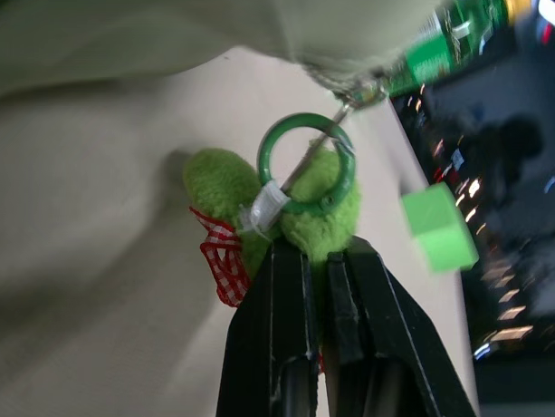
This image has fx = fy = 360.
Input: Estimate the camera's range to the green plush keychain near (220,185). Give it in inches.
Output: The camera is 3.8 in from the green plush keychain near (220,185).
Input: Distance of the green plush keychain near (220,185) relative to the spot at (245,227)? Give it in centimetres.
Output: Estimated: 1.6 cm.
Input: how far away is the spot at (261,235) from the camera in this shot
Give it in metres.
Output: About 0.084 m from the camera.
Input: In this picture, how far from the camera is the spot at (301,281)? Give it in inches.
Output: 2.7 in or so.
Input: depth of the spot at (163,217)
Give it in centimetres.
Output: It's roughly 11.2 cm from the lens.
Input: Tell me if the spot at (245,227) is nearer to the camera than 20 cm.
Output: Yes
